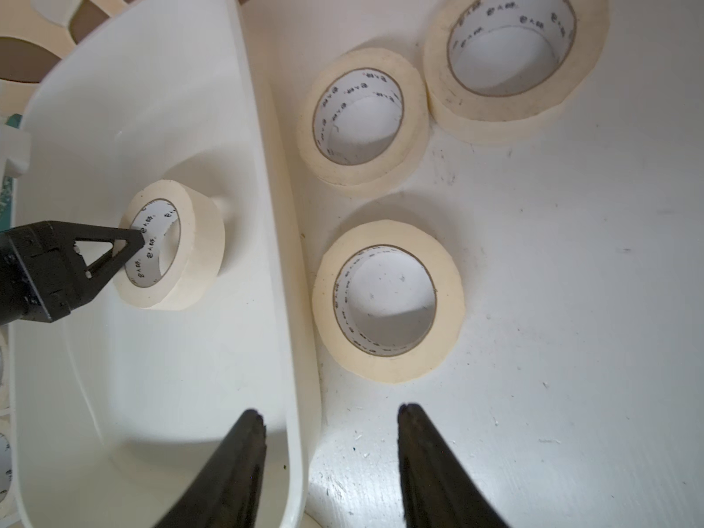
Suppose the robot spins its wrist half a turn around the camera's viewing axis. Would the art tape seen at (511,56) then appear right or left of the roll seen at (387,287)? Left.
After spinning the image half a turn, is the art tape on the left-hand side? Yes.
